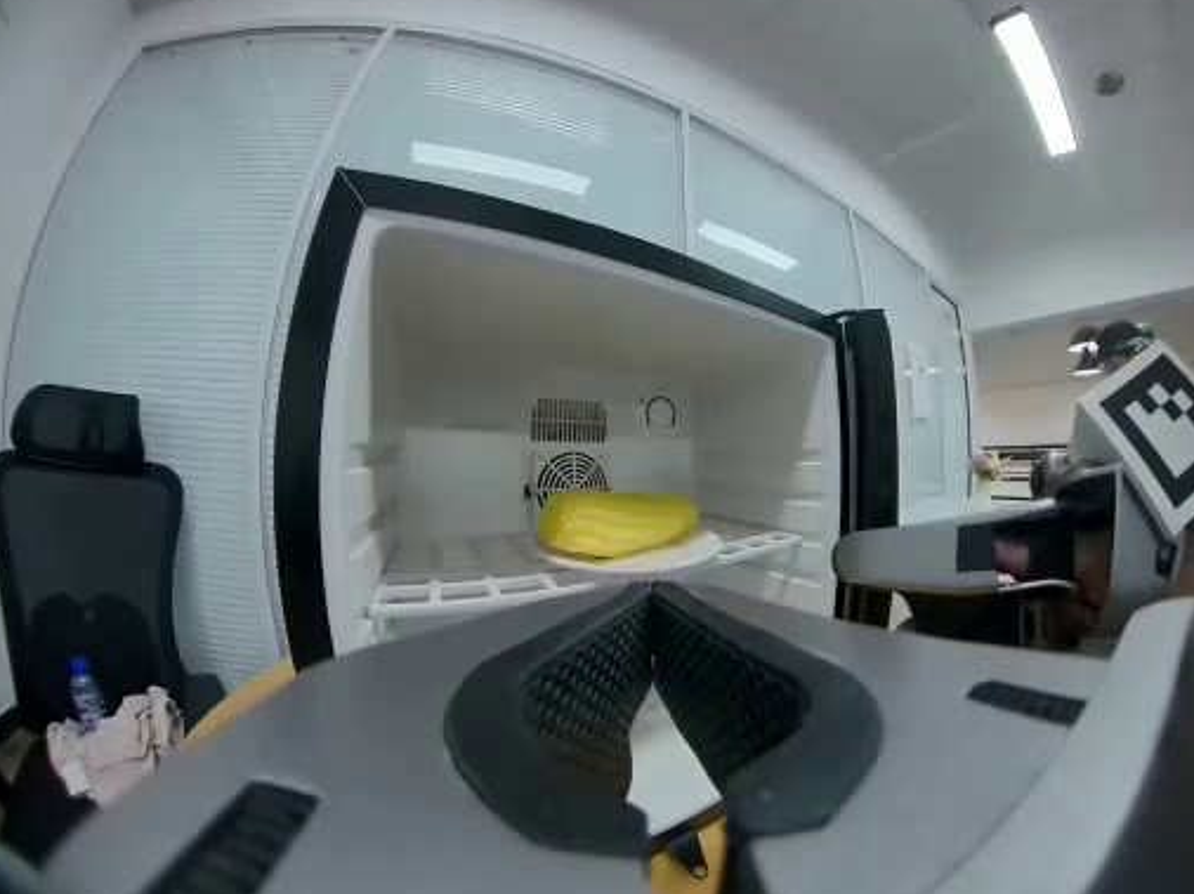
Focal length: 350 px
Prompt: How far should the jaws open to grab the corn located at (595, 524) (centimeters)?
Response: 4.3 cm

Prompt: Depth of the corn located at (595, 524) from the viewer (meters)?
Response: 0.228 m

